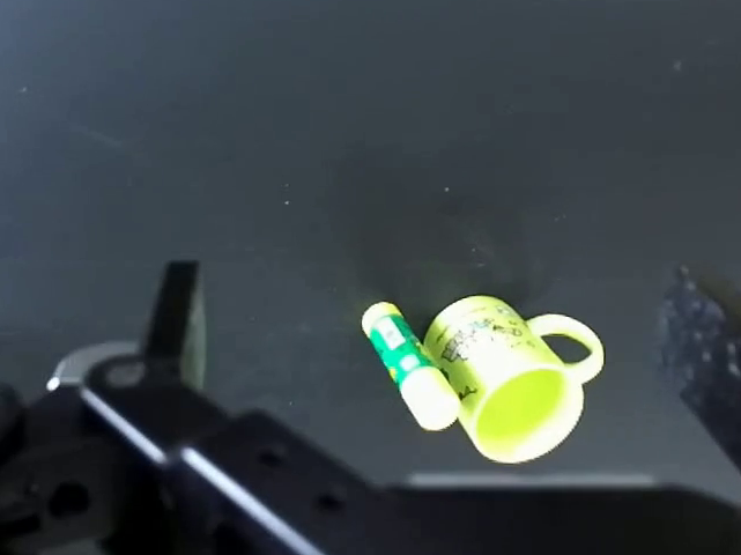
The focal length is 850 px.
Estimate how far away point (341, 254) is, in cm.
62.3
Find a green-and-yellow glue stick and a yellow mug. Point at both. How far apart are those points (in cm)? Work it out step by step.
Green-and-yellow glue stick: at (429, 396), depth: about 56.8 cm
Yellow mug: at (517, 384), depth: about 61.9 cm
Difference in the image plane: about 7.3 cm
Depth difference = 61.9 - 56.8 = 5.1 cm
Distance = sqrt(difference in the image plane^2 + depth difference^2) = sqrt(7.3^2 + 5.1^2) = 8.9 cm
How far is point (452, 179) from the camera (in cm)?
61.8
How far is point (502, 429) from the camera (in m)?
0.61
